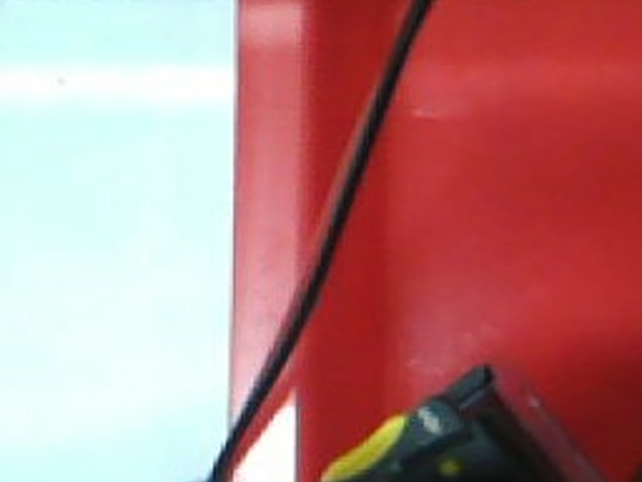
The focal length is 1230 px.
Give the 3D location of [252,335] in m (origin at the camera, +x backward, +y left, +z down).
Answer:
(-0.208, 0.011, 0.016)

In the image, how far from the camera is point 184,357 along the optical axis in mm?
243

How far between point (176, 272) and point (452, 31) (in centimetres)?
7.1

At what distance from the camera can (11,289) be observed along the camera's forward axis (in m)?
0.25

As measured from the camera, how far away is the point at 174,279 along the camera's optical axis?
0.24 m

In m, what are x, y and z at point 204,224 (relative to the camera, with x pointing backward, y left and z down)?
(-0.245, 0.023, -0.003)

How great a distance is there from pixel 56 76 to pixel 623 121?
4.42 inches

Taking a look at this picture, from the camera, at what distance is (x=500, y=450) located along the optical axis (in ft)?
0.36

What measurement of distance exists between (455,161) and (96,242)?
72 millimetres

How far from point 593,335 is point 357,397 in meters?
0.05

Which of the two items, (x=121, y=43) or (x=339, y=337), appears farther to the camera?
(x=121, y=43)

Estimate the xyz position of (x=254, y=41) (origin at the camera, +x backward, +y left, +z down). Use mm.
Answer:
(-214, 11, -34)

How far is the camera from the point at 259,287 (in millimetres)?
209

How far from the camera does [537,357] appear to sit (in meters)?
0.23

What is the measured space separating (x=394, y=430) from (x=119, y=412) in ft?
0.45

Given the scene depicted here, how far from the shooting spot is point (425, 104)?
0.24 metres

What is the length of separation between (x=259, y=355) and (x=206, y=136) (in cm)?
5.7

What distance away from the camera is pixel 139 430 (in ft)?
0.80

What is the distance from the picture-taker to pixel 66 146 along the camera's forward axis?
0.25 meters
